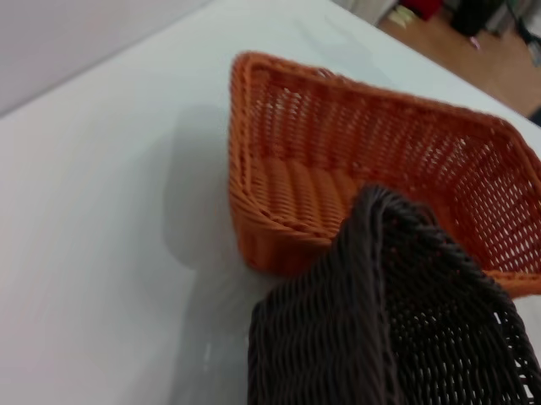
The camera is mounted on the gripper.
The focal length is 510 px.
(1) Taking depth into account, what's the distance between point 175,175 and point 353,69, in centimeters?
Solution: roughly 36.4 cm
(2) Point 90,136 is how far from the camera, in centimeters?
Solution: roughly 47.9 cm
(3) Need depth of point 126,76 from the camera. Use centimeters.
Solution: roughly 54.9 cm
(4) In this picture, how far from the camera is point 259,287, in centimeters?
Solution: roughly 42.9 cm
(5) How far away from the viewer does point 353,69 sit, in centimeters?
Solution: roughly 73.0 cm
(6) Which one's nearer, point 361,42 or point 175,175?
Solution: point 175,175
